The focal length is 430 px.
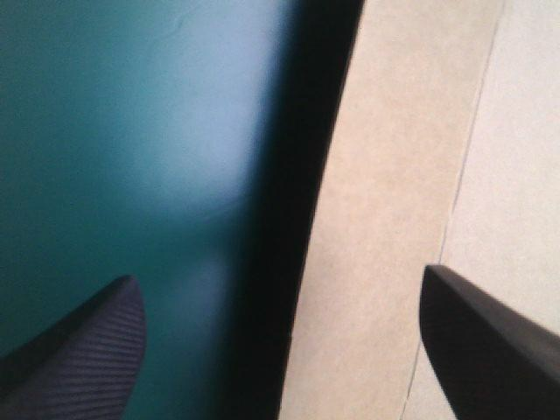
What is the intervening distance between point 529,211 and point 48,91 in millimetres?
225

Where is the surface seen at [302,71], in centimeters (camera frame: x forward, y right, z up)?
(17.6, 1.1, 4.8)

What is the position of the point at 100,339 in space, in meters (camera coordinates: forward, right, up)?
(0.093, -0.037, -0.032)

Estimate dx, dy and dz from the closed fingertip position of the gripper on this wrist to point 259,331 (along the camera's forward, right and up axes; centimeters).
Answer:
(6.5, -0.9, -3.0)

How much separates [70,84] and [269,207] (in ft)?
0.283

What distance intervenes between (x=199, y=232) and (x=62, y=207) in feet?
0.164

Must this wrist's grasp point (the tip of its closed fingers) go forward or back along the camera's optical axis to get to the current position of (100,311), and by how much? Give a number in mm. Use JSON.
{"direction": "back", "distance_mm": 26}

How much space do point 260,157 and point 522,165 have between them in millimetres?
137

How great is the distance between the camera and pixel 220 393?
0.183 meters

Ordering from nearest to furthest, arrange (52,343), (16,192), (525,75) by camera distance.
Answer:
(52,343)
(16,192)
(525,75)

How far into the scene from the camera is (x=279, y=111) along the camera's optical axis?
0.577 ft

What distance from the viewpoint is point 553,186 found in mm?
227

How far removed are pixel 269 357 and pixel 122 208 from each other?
0.089 meters

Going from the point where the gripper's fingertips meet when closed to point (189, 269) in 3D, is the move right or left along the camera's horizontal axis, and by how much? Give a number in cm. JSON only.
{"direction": "left", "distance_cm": 3.6}

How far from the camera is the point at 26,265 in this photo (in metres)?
0.154

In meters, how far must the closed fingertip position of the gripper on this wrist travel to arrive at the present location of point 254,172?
0.068

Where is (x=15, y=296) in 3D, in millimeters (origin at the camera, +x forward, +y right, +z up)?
(154, -92, -38)

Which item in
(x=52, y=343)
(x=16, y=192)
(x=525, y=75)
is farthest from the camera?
(x=525, y=75)

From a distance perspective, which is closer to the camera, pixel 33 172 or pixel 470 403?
pixel 470 403

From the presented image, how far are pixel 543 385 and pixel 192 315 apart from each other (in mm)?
133

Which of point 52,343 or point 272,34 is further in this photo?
point 272,34

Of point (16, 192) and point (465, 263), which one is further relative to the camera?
point (465, 263)

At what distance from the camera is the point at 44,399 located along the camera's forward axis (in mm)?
72

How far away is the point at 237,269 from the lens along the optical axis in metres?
0.179

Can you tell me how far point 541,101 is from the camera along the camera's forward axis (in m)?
0.217

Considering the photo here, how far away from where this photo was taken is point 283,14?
17.1 cm

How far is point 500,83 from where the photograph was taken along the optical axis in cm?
20.7
